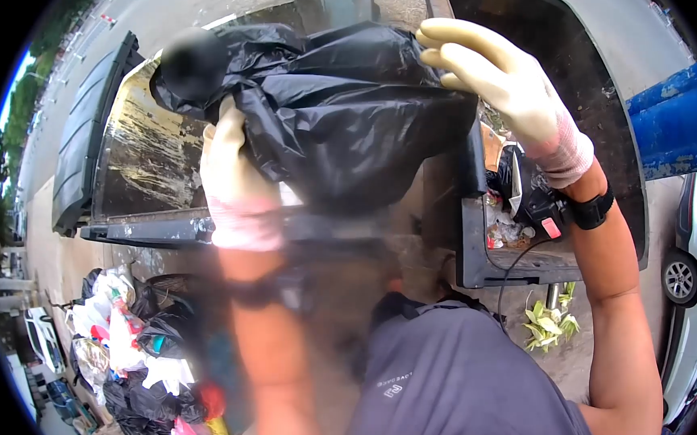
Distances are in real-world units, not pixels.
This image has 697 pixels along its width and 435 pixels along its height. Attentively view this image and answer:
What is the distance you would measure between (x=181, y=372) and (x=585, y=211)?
103.6 cm

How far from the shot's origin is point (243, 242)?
0.20 metres

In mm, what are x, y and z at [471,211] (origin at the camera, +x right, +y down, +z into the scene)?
(228, -14, 420)

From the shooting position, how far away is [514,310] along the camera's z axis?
3.839 ft

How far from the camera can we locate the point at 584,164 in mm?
130

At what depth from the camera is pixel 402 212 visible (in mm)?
1358

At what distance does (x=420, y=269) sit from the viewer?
1278 mm

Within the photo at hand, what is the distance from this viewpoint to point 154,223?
1.547 feet

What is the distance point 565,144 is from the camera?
132mm

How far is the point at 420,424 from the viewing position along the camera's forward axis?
16.6 centimetres

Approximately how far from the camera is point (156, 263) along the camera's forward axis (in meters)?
1.70

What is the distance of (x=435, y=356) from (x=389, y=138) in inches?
10.82

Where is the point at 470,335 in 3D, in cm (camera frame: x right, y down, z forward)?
(17.6, 17.1, 29.8)

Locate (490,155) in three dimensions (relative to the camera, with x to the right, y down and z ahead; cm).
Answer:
(63.5, -29.2, 96.2)
